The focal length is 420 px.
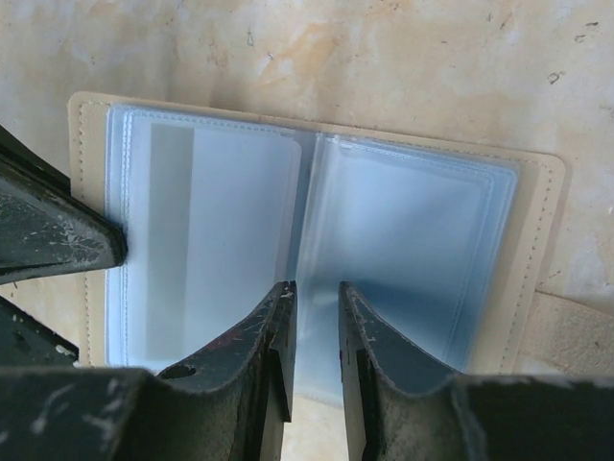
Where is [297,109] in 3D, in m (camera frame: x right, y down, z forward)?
(-0.003, -0.045, 0.156)

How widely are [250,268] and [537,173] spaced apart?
9.8cm

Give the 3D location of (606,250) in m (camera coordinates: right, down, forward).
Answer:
(0.086, 0.006, 0.114)

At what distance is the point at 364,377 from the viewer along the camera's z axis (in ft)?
0.269

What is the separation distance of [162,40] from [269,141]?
0.086 metres

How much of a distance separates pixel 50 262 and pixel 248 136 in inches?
2.97

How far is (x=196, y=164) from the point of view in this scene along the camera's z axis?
0.137m

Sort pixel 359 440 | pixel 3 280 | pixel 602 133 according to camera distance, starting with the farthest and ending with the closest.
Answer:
pixel 3 280 → pixel 602 133 → pixel 359 440

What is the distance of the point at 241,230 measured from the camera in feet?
0.474

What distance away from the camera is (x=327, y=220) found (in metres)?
0.147

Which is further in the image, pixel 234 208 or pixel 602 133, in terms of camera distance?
pixel 234 208

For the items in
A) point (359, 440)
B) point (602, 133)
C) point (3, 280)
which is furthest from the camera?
point (3, 280)

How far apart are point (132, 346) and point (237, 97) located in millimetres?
103

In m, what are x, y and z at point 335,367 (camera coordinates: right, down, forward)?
(0.011, 0.053, 0.159)

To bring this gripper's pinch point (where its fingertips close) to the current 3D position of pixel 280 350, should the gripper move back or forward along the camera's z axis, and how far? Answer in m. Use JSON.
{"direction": "back", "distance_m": 0.040}

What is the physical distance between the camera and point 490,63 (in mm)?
123

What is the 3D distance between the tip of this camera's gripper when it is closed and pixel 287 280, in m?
0.012

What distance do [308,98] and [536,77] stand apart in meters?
0.076

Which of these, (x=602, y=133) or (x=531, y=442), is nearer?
(x=531, y=442)

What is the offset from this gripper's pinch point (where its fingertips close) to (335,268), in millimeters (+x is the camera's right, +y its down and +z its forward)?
(7, -8, 1)

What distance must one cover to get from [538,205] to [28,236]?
157mm

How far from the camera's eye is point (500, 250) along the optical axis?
127 millimetres

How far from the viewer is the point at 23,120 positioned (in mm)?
238

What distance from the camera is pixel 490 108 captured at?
12.4cm

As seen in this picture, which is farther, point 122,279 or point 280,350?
point 122,279

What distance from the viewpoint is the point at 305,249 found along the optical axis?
152 millimetres

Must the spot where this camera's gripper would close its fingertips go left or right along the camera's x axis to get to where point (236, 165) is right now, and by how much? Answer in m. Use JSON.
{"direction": "left", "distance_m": 0.026}
